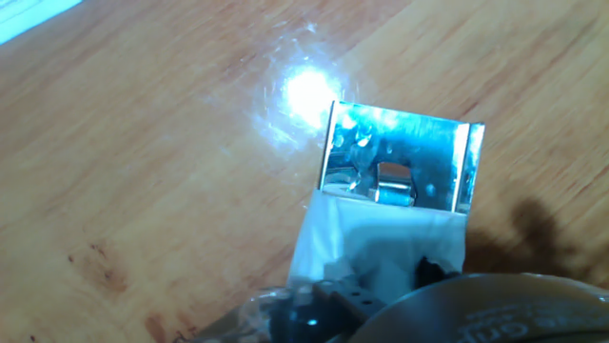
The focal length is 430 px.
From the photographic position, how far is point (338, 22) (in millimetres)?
303

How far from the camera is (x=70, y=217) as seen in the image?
0.314 m

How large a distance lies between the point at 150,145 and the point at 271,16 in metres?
0.126

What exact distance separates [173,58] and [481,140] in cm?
22.5

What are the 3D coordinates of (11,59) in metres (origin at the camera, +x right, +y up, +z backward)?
(-0.217, 0.083, -0.313)

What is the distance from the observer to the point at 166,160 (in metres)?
0.310

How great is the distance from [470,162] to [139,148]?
0.765 ft

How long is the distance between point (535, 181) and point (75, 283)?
0.334 m

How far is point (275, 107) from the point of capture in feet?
1.003

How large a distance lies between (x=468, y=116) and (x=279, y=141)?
13.3cm

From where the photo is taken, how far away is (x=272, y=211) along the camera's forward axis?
30.8 centimetres

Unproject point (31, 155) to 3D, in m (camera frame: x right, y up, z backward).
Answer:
(-0.202, 0.014, -0.314)

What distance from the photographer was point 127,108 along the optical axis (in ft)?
1.019

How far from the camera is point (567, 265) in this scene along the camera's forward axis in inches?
11.76

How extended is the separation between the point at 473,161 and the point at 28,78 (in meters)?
0.322

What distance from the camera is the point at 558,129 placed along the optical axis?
297 mm

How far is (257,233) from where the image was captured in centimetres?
30.9

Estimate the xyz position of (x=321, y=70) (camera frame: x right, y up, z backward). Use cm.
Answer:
(0.7, 7.3, -30.4)
